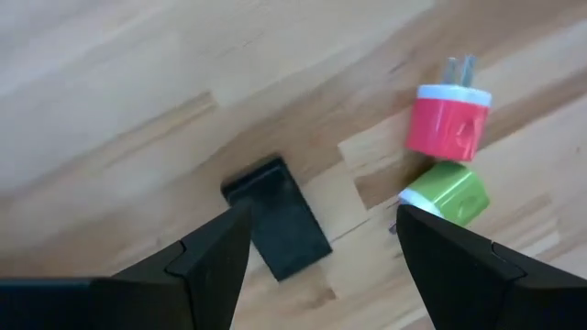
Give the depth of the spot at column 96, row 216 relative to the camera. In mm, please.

Approximately 162 millimeters

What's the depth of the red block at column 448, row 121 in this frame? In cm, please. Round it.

Approximately 15 centimeters

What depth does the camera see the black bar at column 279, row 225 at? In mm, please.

Approximately 163 millimeters

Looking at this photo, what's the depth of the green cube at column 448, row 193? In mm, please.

Approximately 158 millimeters

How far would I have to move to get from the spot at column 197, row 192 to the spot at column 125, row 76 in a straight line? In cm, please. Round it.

Approximately 7 centimeters

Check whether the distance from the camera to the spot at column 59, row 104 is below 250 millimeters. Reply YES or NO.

YES

